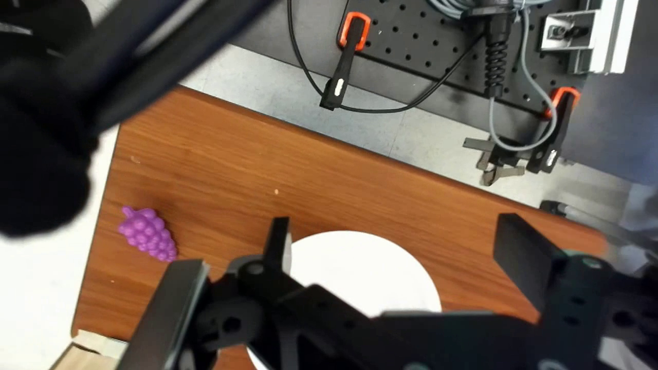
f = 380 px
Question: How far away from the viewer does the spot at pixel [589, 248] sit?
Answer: About 46 centimeters.

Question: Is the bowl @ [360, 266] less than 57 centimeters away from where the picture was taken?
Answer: yes

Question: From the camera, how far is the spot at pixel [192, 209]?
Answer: Around 43 centimeters.

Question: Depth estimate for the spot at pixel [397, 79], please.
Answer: Around 45 centimeters.

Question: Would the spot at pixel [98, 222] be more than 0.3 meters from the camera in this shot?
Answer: yes

